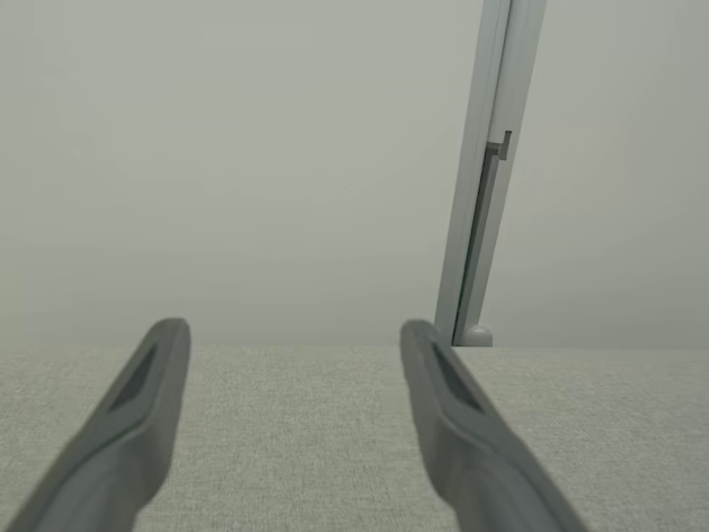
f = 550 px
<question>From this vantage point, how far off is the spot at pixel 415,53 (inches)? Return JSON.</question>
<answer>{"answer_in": 25.6}</answer>
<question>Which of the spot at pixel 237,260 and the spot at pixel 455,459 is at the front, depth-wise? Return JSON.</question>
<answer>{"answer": "spot at pixel 455,459"}</answer>
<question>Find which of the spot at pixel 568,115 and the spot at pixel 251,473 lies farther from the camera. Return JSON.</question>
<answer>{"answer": "spot at pixel 568,115"}</answer>
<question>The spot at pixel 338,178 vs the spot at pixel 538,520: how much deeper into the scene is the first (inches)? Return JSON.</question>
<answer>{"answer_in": 24.7}</answer>
